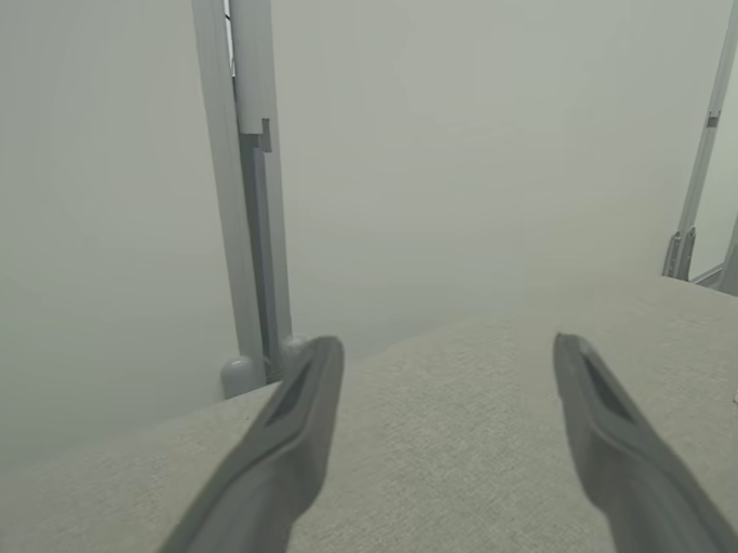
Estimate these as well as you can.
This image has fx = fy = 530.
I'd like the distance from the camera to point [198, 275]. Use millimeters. Approximately 598 mm.
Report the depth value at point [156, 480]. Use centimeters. It's 28.2 cm away.
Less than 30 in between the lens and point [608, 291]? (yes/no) Yes
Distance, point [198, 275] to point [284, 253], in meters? 0.101 m
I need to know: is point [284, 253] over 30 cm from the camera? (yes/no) Yes
